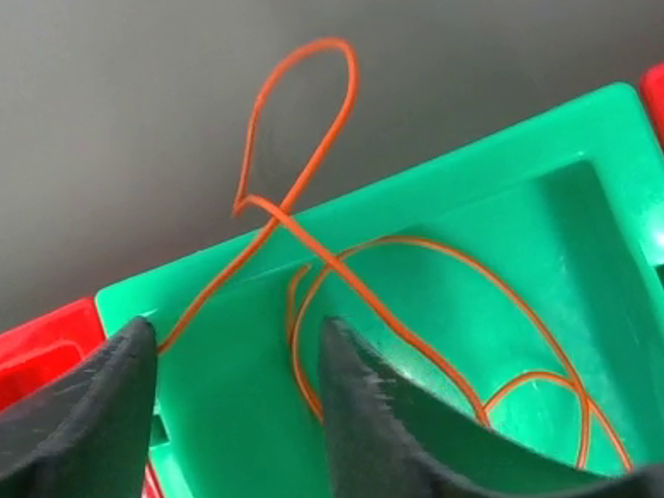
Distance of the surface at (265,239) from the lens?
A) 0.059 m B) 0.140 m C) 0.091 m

B

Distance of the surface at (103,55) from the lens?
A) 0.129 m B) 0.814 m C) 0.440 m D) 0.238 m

D

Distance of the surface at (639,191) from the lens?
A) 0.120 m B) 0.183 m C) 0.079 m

A

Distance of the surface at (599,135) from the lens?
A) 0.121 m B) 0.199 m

A

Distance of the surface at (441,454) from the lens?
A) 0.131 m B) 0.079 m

B

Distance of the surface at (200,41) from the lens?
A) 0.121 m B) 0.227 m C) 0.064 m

B

